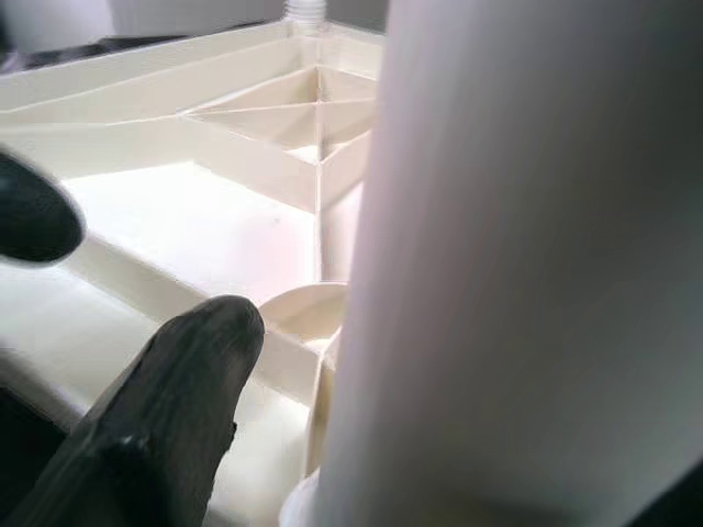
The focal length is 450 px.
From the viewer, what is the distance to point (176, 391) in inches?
2.52

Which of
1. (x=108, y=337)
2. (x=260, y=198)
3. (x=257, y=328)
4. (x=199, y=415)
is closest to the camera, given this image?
(x=199, y=415)

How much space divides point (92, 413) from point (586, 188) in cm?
6.9

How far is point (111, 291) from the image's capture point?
0.151 metres

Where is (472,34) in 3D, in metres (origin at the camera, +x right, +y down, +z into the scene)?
(0.014, -0.025, 0.050)

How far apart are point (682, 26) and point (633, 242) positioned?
0.071 feet

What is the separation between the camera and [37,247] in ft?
0.306

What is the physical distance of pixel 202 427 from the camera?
2.57 inches

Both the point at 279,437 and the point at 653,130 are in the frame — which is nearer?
the point at 653,130

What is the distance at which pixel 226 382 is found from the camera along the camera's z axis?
0.245 ft

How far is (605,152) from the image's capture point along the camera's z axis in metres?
0.047

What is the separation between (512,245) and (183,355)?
5.1 cm

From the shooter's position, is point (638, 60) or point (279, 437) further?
point (279, 437)

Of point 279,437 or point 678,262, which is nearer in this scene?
point 678,262

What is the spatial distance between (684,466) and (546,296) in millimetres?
37

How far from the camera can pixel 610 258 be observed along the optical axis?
2.06 inches

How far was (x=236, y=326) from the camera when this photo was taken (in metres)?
0.084

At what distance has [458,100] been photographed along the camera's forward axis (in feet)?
0.172

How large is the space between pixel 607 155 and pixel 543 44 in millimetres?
13

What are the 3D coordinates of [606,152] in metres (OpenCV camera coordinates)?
(0.027, -0.011, 0.047)

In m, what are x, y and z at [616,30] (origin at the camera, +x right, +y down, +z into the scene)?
(0.026, -0.022, 0.043)

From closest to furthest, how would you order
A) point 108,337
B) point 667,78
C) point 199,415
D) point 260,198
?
1. point 667,78
2. point 199,415
3. point 108,337
4. point 260,198
